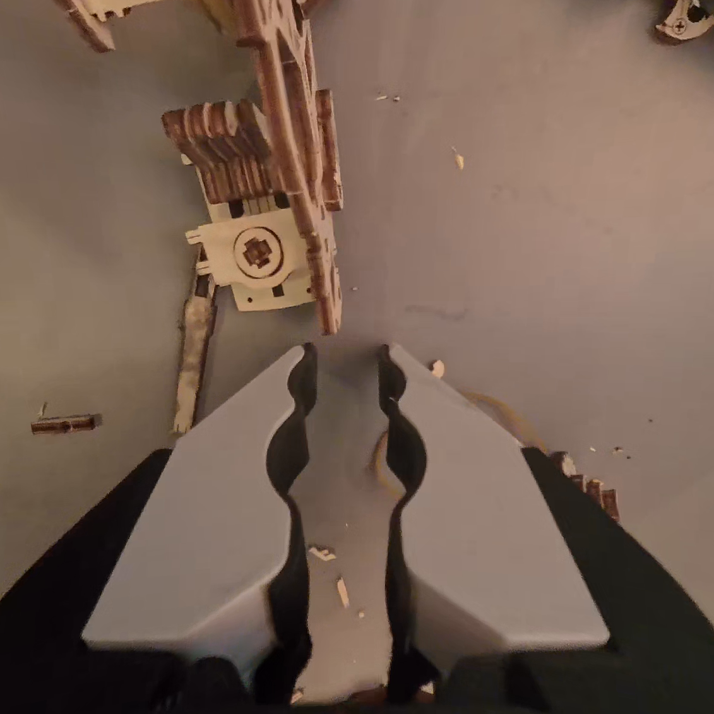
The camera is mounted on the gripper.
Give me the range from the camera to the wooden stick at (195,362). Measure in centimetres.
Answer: Somewhere near 15.1 centimetres.
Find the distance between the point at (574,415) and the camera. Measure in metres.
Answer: Its depth is about 0.163 metres.
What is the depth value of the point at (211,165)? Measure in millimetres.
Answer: 122 millimetres or so.
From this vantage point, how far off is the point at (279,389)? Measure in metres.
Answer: Approximately 0.109 metres.
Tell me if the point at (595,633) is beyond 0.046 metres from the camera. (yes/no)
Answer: Yes.
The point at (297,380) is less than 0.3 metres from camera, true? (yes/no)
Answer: Yes.
